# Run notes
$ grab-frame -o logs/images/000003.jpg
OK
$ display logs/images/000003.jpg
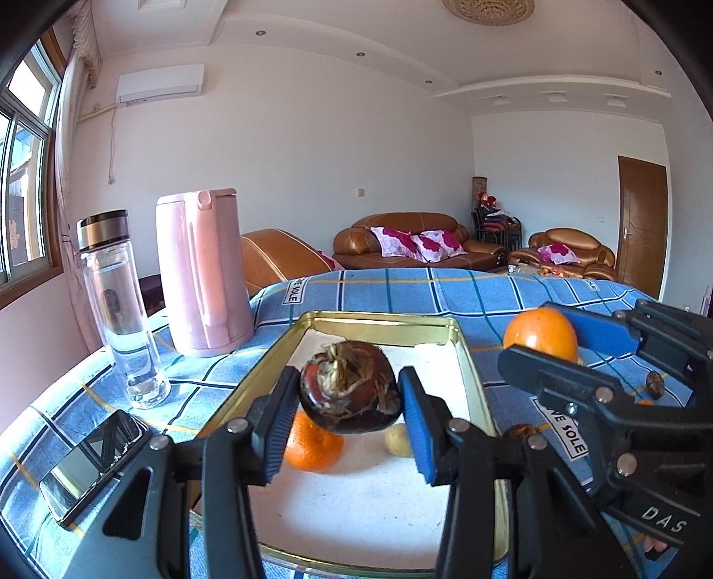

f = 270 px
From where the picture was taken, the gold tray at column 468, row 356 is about 236 millimetres away.
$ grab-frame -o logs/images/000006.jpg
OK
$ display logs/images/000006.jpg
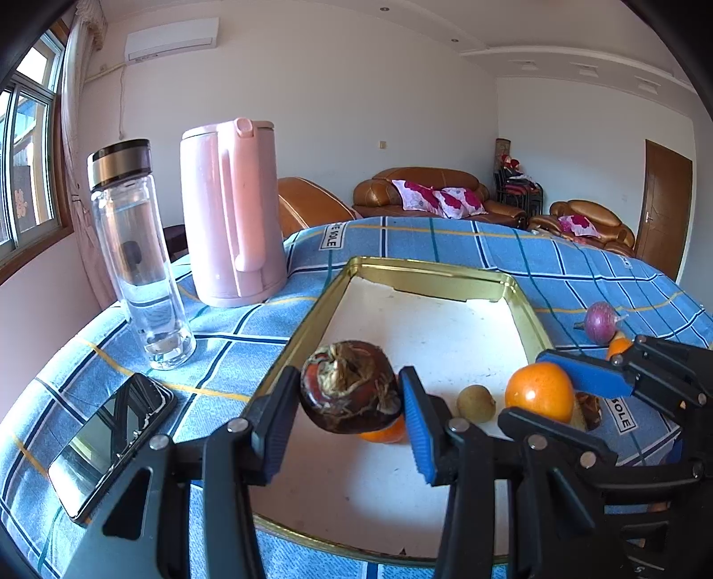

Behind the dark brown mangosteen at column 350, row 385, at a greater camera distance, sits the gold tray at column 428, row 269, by 205 millimetres.
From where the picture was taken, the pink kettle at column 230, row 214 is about 251 millimetres away.
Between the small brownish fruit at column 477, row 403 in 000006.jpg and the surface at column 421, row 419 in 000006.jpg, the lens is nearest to the surface at column 421, row 419 in 000006.jpg.
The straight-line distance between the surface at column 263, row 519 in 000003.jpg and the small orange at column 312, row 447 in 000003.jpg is 63 millimetres.
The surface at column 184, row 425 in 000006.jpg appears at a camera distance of 166 millimetres.
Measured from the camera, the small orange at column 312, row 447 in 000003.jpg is 160 millimetres away.
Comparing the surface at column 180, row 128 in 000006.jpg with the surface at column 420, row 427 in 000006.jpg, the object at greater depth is the surface at column 180, row 128 in 000006.jpg.
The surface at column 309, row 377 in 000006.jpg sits 105 millimetres from the camera.
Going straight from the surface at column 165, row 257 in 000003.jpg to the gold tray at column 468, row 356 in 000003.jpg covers 377 millimetres.
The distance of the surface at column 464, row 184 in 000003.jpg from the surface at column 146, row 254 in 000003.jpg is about 4416 millimetres.
